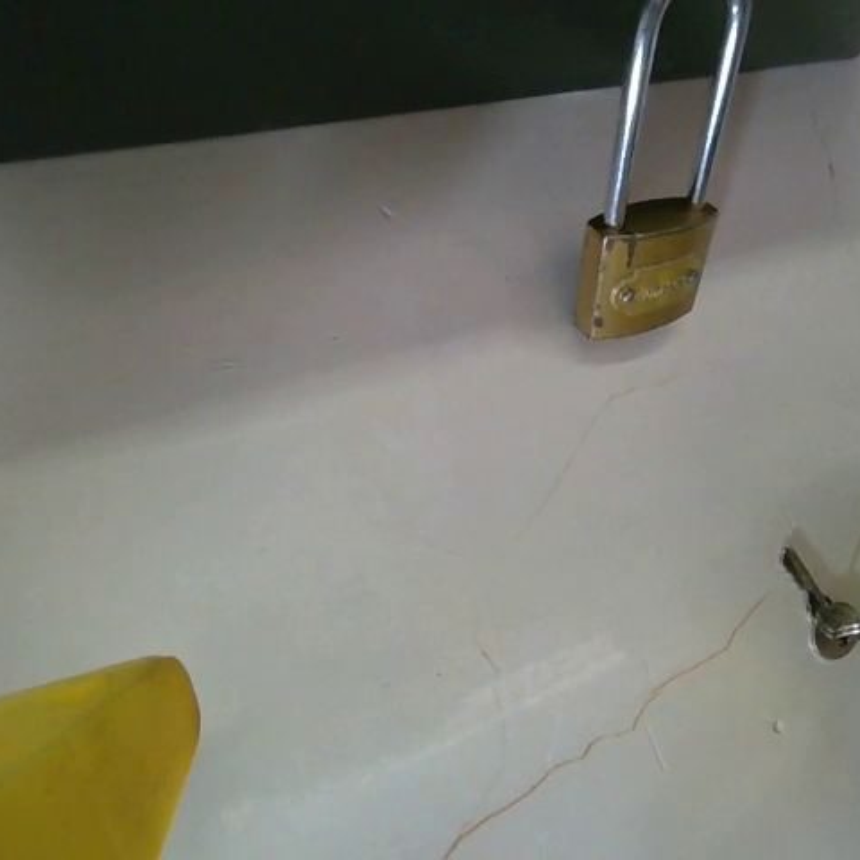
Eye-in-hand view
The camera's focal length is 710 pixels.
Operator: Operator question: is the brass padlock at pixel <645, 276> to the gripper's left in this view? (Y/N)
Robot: N
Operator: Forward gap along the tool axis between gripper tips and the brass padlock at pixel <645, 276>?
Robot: About 79 mm.
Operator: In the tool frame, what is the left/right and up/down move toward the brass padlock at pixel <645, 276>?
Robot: Right 21 mm, up 35 mm.
